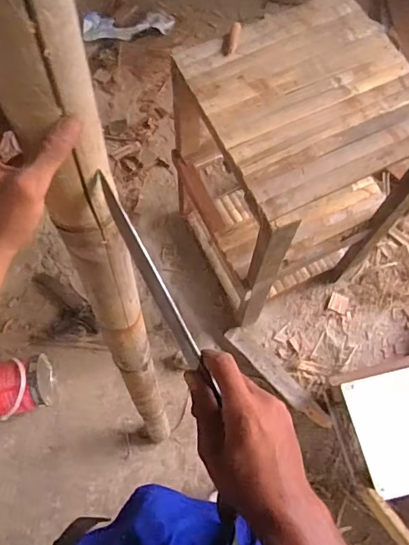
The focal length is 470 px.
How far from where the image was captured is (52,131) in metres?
0.319

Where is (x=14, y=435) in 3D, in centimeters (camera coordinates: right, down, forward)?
(-56.0, 47.7, 139.3)

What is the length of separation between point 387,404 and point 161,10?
5.447ft

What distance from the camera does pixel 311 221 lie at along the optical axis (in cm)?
119.4

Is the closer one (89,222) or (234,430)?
(234,430)

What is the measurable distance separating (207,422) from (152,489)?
226 mm

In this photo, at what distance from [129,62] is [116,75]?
0.241 feet

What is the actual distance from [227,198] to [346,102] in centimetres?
74.7

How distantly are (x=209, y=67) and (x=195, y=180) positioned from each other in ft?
1.171

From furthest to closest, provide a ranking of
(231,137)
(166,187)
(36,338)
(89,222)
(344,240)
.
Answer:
(166,187) > (36,338) > (344,240) > (231,137) > (89,222)

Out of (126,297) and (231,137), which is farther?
(231,137)

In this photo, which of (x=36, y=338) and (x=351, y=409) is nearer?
(x=351, y=409)

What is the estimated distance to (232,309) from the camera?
4.838ft

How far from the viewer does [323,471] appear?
4.567ft

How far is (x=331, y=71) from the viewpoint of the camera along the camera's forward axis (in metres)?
0.894

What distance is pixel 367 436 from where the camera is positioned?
122.3 cm

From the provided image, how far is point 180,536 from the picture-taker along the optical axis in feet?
1.514

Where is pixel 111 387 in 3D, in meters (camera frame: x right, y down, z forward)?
(-0.279, 0.342, 1.416)

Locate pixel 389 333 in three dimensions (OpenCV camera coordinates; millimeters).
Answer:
(577, 186, 1501)

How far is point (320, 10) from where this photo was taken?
0.947m

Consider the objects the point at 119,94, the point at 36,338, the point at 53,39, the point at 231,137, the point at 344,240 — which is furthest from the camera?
the point at 119,94

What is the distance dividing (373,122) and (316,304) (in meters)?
0.766

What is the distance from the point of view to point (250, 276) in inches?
42.59
